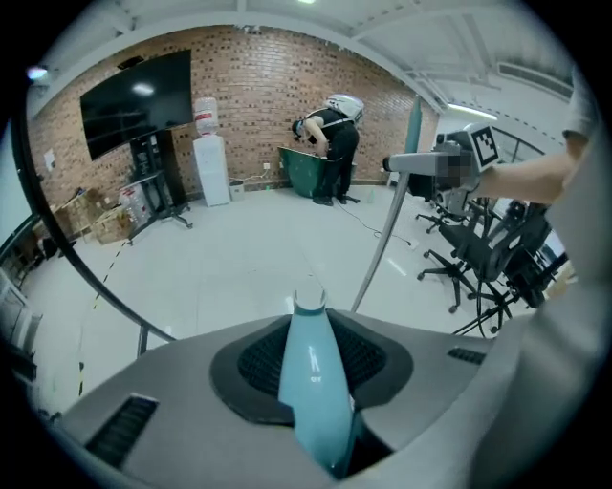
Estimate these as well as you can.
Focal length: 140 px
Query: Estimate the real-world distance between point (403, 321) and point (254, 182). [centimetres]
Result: That's roughly 238.4 cm.
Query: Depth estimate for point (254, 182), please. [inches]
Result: Its depth is about 80.9 in.
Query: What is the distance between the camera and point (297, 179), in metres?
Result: 1.841 m.
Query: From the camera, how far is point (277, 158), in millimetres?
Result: Roughly 1968 mm.
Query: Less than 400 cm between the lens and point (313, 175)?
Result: Yes.
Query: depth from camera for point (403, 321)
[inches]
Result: Approximately 29.3 in.
